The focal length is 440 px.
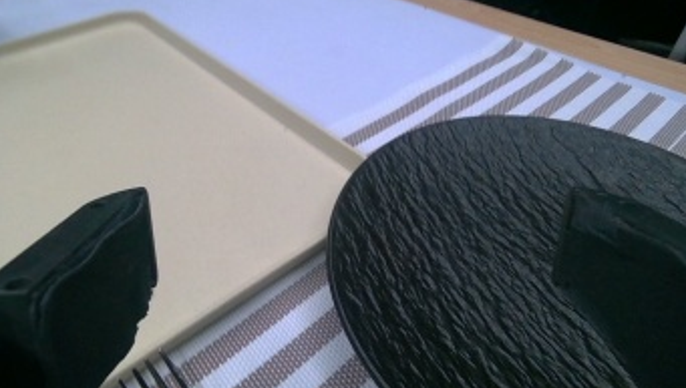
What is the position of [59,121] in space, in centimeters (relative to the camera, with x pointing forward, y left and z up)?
(30.4, 20.8, 5.3)

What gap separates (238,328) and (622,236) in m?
0.160

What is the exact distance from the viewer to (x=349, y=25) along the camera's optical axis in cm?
43.1

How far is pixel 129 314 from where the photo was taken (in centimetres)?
7.8

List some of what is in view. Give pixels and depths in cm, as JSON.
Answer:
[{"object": "plate", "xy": [493, 260], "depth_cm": 21.4}]

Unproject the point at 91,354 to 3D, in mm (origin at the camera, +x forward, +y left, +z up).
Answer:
(67, 39, -25)

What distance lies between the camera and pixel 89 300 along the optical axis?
0.066 metres

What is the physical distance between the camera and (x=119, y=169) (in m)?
0.268

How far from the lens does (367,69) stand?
1.202ft

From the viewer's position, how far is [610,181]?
248 mm

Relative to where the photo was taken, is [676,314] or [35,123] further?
[35,123]

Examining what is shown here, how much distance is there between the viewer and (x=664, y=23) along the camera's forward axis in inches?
59.36

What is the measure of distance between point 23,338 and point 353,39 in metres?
0.390

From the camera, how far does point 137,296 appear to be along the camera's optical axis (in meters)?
0.080

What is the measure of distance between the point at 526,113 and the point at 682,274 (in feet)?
0.897

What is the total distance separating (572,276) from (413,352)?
0.095 metres

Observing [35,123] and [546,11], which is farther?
[546,11]

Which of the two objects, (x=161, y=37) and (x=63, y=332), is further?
(x=161, y=37)
